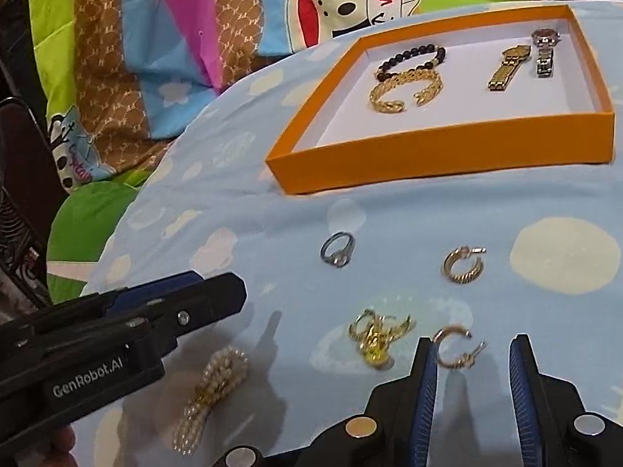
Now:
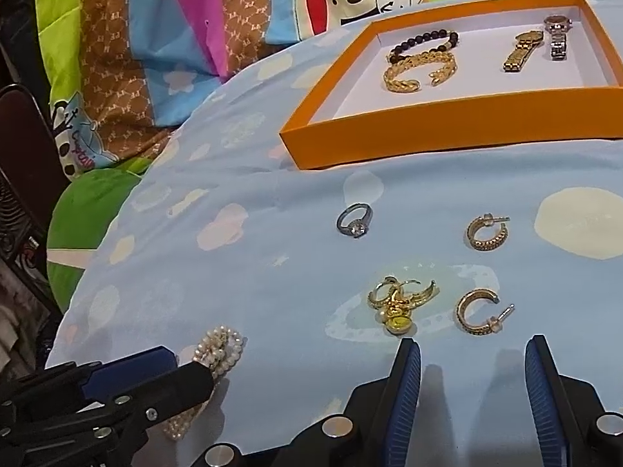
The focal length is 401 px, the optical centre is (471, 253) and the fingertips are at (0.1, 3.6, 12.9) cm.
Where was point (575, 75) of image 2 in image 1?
[559, 93]
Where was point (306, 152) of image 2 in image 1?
[292, 178]
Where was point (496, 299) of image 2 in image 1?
[469, 335]
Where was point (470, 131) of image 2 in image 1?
[452, 158]
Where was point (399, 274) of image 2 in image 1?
[378, 307]
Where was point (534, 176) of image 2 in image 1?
[512, 205]
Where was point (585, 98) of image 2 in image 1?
[566, 124]
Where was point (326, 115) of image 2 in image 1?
[310, 142]
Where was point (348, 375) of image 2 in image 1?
[334, 405]
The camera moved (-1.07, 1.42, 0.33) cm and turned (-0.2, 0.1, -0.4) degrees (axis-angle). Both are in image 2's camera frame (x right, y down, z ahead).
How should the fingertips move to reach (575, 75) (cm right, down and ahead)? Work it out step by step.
Same point in image 1: (559, 93)
Lens distortion: too large to triangulate
Depth ≈ 25.6 cm
Right of the camera ≈ 7.3 cm
Down from the camera ≈ -12.6 cm
From the fingertips = (right, down, depth) - fingertips = (7.3, -12.6, 25.6) - (0.1, 3.6, 12.9) = (7.2, -16.2, 12.7) cm
Between the fingers? no
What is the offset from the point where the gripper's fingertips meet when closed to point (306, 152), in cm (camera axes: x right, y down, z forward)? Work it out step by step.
Same point in image 1: (292, 178)
Lens distortion: too large to triangulate
Depth ≈ 22.9 cm
Right of the camera ≈ -10.3 cm
Down from the camera ≈ -6.3 cm
From the fingertips = (right, down, depth) - fingertips = (-10.3, -6.3, 22.9) - (0.1, 3.6, 12.9) = (-10.4, -9.9, 10.0) cm
Between the fingers? no
